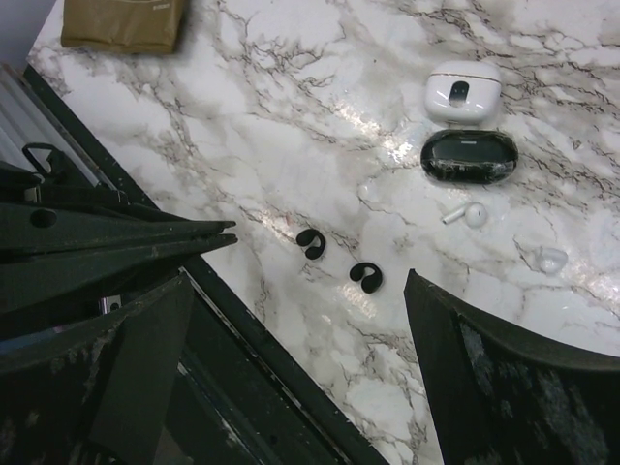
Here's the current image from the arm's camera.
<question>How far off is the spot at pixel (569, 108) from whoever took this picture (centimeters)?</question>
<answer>around 27.0 centimeters</answer>
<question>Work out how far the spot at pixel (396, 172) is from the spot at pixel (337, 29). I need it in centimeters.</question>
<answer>around 14.6 centimeters</answer>
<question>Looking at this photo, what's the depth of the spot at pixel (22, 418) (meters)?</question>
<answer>around 0.063 meters</answer>
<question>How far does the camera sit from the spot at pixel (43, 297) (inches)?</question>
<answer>around 6.0 inches</answer>
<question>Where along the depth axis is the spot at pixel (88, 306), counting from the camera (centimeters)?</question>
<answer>around 19.9 centimeters</answer>
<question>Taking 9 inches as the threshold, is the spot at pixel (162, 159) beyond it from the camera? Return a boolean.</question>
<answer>true</answer>
